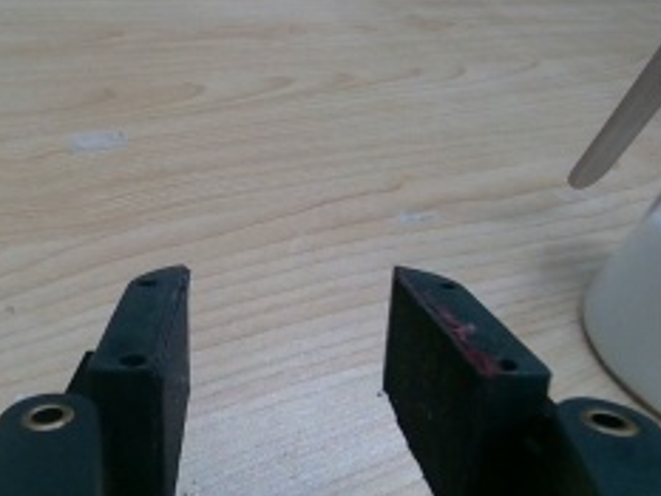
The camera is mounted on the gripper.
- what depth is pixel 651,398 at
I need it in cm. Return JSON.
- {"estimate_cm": 19.5}
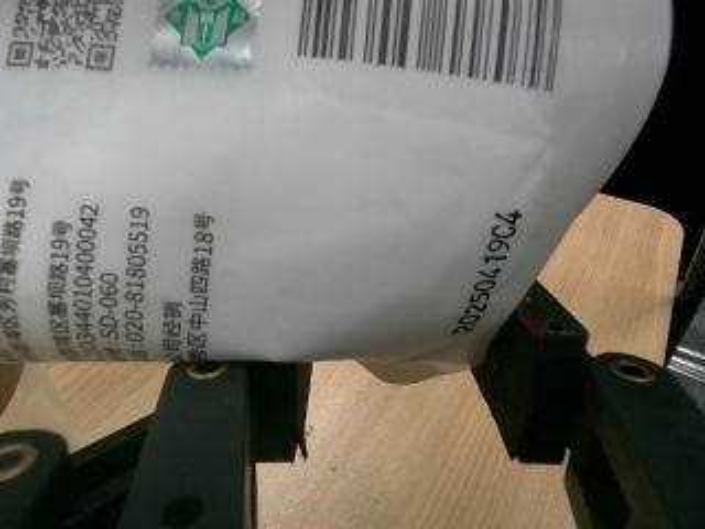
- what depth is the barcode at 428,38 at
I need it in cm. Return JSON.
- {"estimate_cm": 5.9}
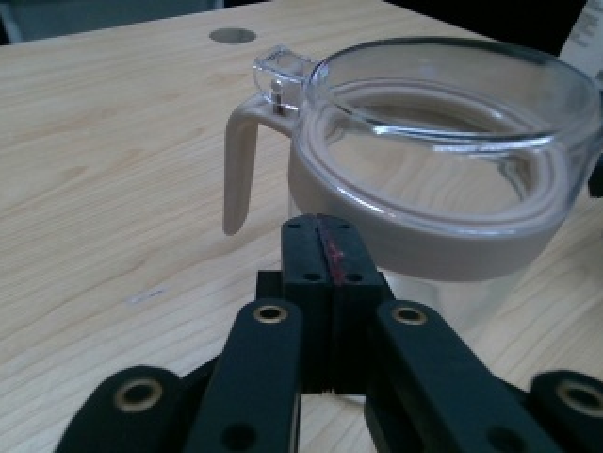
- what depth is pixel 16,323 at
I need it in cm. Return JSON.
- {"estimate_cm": 16.7}
